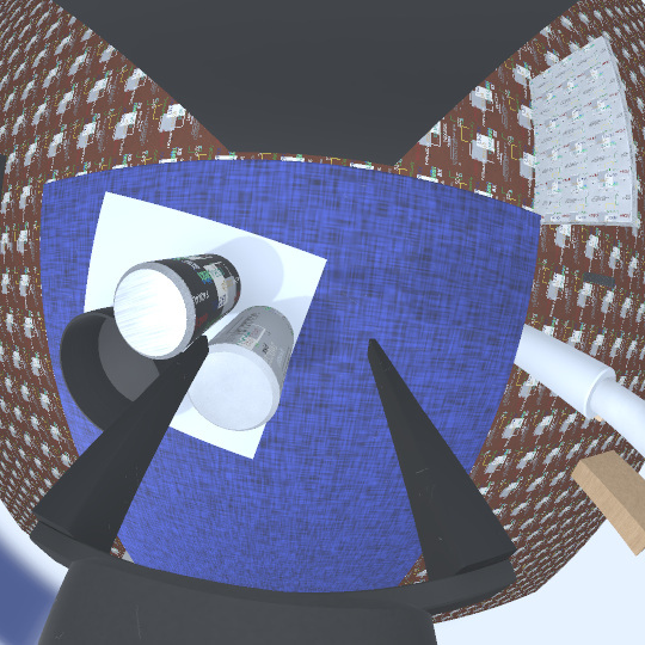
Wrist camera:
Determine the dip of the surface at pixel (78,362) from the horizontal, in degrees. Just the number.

84

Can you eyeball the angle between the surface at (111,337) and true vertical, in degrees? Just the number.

90

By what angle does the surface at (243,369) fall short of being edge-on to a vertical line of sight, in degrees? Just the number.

90

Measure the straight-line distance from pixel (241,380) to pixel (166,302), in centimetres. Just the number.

7

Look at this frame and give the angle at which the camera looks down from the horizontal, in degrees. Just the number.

75

